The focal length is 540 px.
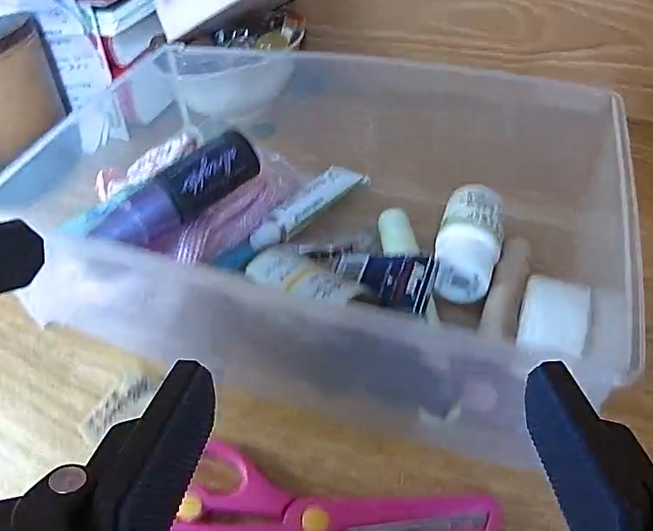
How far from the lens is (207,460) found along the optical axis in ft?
0.65

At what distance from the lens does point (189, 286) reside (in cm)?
16.4

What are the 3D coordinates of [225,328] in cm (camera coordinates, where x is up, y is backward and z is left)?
(-2.1, -17.7, 3.4)

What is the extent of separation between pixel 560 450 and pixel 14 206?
23.6 cm

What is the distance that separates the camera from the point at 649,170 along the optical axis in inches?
11.44

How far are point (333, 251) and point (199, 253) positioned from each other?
0.200 feet

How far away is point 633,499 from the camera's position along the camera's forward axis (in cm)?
6.5

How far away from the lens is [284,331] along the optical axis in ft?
0.53

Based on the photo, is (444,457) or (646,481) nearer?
(646,481)

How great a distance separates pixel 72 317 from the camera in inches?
9.37

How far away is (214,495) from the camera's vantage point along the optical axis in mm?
179

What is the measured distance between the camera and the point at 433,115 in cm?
26.3

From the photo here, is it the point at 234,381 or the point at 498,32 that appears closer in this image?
the point at 234,381

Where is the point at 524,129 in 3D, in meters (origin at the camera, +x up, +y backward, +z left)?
(0.066, -0.247, -0.097)

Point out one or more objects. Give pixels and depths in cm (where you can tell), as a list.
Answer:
- clear plastic bin (625, 215)
- purple bottle (185, 188): 21.8 cm

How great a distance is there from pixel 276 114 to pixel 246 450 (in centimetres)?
19.0

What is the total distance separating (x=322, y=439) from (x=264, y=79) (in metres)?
0.19

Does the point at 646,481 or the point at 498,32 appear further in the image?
the point at 498,32
